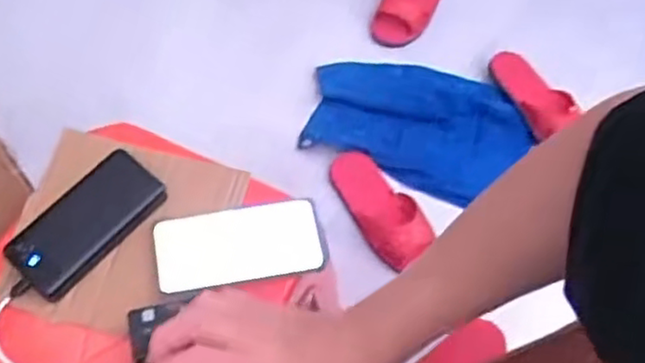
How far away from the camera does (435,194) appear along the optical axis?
4.142 feet

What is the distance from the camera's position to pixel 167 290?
0.654m

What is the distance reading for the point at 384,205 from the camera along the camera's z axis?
121.6 cm

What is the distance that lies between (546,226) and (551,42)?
143.4 centimetres

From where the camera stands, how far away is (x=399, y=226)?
1.181m

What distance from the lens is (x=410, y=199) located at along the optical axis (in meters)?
1.227

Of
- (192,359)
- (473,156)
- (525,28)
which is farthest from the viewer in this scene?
(525,28)

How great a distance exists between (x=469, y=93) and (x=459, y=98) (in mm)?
20

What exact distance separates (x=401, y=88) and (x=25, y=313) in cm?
88.1

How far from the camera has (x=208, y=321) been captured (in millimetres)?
443

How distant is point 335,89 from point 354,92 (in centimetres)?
3.7

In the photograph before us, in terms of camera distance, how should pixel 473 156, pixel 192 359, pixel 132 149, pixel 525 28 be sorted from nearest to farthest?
1. pixel 192 359
2. pixel 132 149
3. pixel 473 156
4. pixel 525 28

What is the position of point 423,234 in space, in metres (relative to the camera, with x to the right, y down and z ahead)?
(0.169, 0.090, 1.181)

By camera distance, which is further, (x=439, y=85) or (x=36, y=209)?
(x=439, y=85)

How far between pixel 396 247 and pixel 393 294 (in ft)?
2.358

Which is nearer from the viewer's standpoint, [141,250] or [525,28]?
[141,250]

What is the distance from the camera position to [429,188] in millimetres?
1263

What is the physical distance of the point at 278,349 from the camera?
44.3 centimetres

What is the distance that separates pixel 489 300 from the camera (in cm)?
43.4

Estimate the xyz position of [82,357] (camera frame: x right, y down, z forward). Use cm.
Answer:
(-22.5, 16.5, 63.4)

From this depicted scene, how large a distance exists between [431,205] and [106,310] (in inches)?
27.87

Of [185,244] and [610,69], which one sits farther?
[610,69]

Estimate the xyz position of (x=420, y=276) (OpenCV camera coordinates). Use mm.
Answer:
(63, 61, 448)
